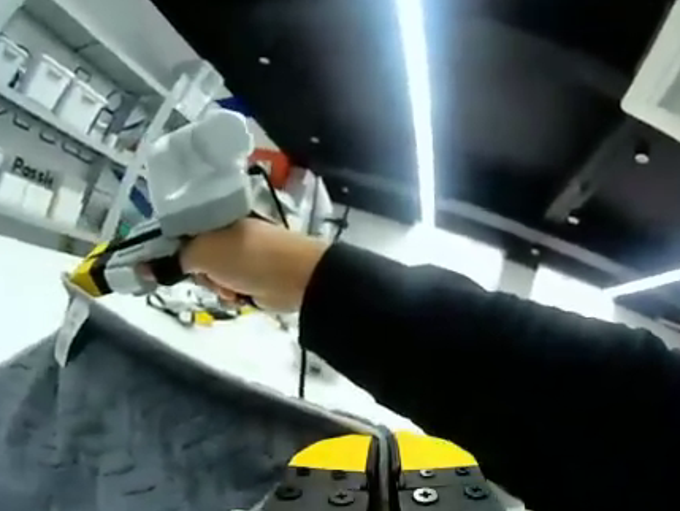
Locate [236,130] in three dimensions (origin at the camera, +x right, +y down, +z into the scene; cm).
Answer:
(-6.6, -7.8, 19.5)

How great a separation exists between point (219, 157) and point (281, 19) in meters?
2.841

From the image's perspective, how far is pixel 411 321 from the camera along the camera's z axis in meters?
0.189

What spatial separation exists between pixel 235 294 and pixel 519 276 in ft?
18.350

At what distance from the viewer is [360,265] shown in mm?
213

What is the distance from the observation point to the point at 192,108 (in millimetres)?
2320

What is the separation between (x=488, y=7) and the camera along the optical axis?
60.10 inches

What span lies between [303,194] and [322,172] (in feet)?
1.631

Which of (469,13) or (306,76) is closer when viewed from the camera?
(469,13)

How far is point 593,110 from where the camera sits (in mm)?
1797

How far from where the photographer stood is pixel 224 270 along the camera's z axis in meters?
0.219

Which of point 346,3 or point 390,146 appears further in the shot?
point 390,146

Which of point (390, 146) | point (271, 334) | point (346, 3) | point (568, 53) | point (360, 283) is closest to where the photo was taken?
point (360, 283)

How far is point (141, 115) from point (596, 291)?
6.658 m

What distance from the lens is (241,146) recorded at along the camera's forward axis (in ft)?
0.655

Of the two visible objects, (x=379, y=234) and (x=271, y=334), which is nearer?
(x=271, y=334)

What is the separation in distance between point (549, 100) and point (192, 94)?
2.743 meters

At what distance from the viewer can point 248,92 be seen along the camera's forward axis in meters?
3.482

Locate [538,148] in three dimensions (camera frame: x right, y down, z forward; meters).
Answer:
(1.820, -1.056, 2.655)

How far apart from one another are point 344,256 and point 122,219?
2884mm

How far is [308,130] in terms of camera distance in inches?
158.68

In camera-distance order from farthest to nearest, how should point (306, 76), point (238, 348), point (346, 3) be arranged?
point (306, 76) → point (346, 3) → point (238, 348)

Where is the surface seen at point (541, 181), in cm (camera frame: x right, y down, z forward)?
(214.2, -84.9, 311.1)
